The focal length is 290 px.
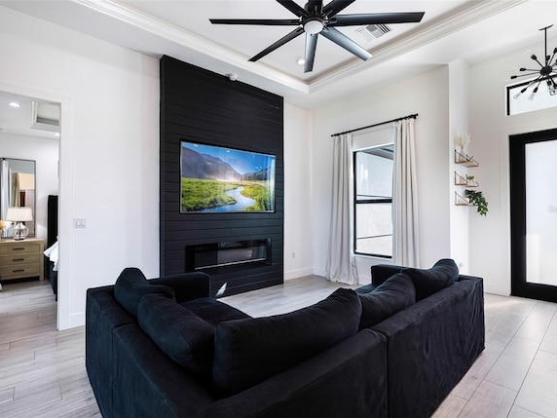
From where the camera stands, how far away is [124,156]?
136 inches

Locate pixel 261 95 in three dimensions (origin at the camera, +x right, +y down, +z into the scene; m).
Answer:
(-0.28, -1.87, 4.71)

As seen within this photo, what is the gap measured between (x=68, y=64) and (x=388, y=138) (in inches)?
171

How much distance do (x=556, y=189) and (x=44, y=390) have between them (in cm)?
597

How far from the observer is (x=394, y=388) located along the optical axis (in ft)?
4.65

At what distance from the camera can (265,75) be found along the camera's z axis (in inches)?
168

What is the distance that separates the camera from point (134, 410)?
3.63ft

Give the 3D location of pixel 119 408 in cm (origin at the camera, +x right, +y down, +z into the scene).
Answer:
(-74, 93, 131)

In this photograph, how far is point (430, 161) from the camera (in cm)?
417

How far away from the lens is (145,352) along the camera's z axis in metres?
1.16

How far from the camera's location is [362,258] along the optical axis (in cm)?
501

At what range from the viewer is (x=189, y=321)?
1.20 metres

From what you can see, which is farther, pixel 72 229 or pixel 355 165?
pixel 355 165

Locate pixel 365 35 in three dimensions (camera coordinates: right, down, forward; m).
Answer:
(1.07, -2.14, 3.57)

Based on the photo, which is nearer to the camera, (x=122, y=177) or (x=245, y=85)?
(x=122, y=177)

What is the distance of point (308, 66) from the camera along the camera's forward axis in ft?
10.5

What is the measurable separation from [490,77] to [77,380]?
20.0ft

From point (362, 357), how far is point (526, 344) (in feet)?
8.42

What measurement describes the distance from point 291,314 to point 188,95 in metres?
3.50

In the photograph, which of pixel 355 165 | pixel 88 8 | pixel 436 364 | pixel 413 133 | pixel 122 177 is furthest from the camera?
pixel 355 165

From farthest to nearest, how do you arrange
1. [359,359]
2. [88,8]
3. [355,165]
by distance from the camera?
[355,165] → [88,8] → [359,359]

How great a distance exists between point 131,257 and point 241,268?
1594 millimetres

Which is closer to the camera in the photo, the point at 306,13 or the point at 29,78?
the point at 306,13
